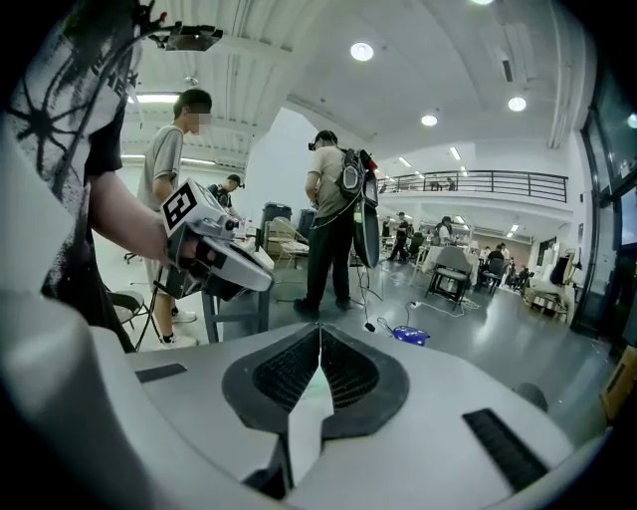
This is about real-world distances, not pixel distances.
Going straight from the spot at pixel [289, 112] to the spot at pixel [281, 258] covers three hundred thirty-five centimetres.
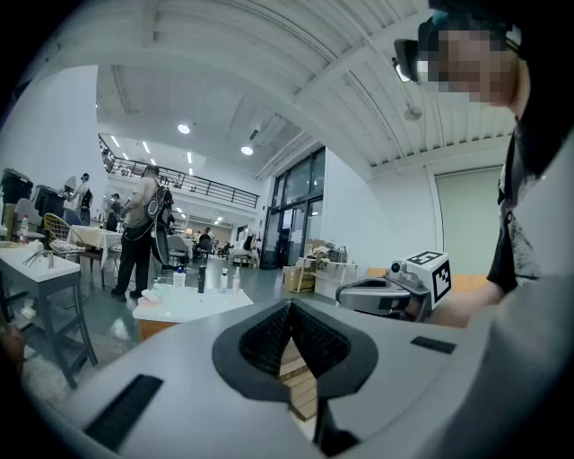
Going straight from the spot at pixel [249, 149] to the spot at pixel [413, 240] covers six hundred twenty-four centimetres.
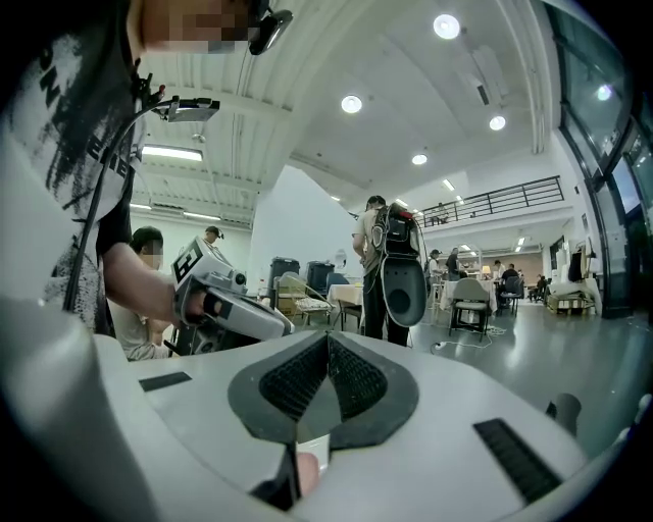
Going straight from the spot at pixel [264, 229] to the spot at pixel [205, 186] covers two hundred thirteen centimetres.
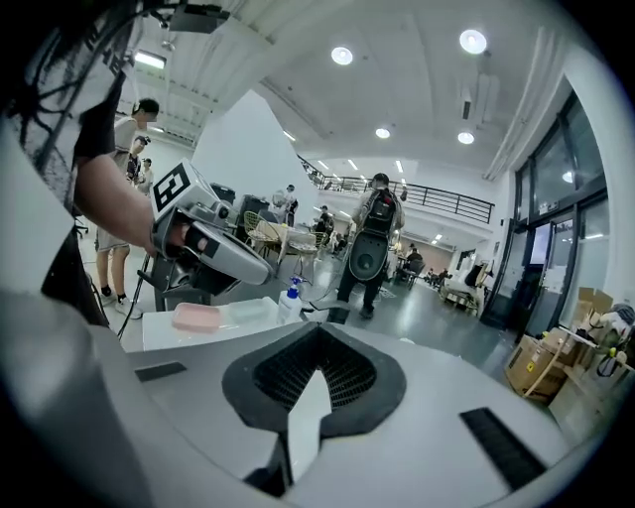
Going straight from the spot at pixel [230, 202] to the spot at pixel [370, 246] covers two hundred seventy-three centimetres.
